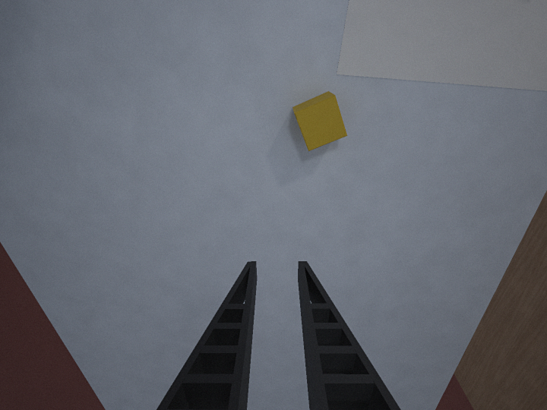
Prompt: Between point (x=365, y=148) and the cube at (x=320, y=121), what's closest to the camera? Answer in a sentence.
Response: Between point (x=365, y=148) and the cube at (x=320, y=121), the one closer to the camera is the cube at (x=320, y=121).

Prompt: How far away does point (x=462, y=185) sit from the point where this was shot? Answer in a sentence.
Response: From the viewpoint of this photo, point (x=462, y=185) is 46.7 centimeters away.

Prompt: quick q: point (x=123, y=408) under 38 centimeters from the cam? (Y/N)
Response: N.

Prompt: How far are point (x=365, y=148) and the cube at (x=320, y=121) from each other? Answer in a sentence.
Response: The vector from point (x=365, y=148) to the cube at (x=320, y=121) has a length of 11.8 centimeters.

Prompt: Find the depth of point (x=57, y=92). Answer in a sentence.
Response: From the viewpoint of this photo, point (x=57, y=92) is 41.0 centimeters away.

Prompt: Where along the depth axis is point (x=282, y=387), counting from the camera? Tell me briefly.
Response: The camera sees point (x=282, y=387) at a depth of 78.3 centimeters.

